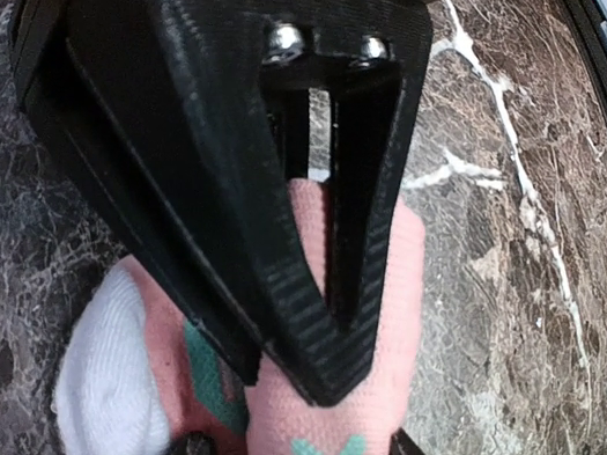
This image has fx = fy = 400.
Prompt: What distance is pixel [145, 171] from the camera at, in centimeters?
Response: It's 5.0 centimeters away.

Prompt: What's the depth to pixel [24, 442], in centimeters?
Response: It's about 8.5 centimeters away.

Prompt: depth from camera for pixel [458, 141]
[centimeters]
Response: About 14.9 centimeters from the camera.

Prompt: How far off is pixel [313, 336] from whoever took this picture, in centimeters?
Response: Its depth is about 6.3 centimeters.

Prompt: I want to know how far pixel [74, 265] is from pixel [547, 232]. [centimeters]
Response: They're about 18.1 centimeters apart.

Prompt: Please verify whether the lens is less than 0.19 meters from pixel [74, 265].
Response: Yes.

